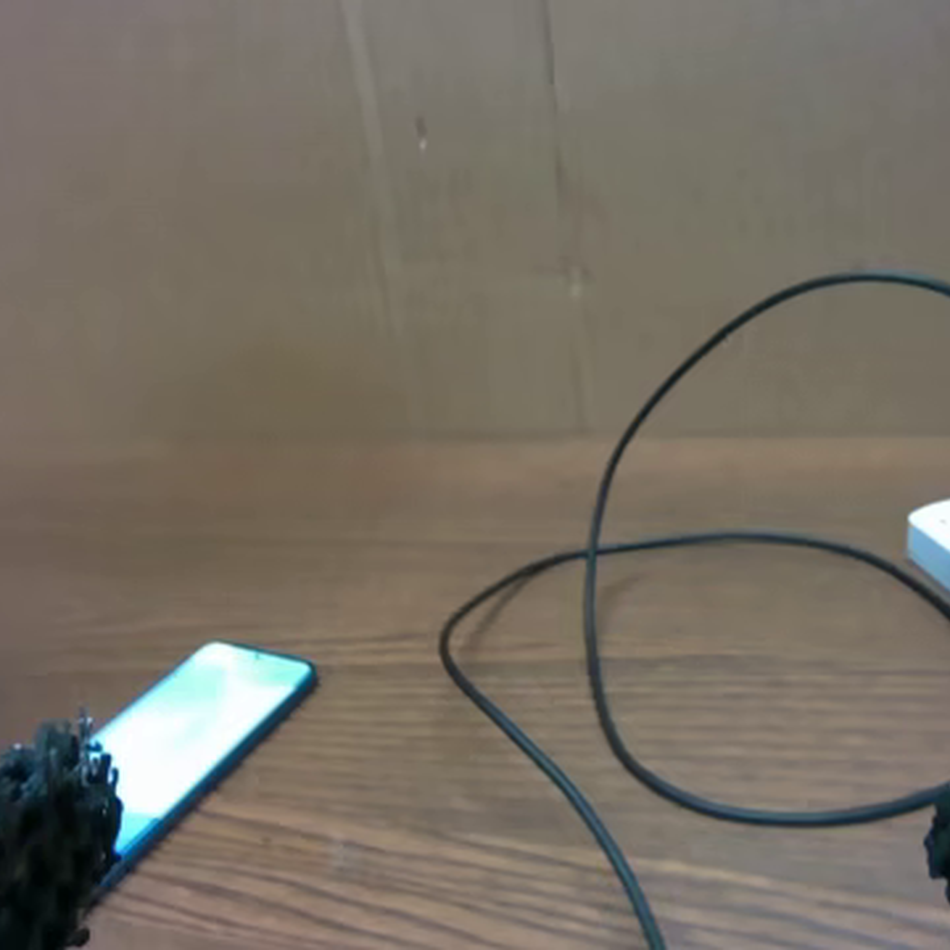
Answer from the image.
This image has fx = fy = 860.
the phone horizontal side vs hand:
Left.
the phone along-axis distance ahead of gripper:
23 cm.
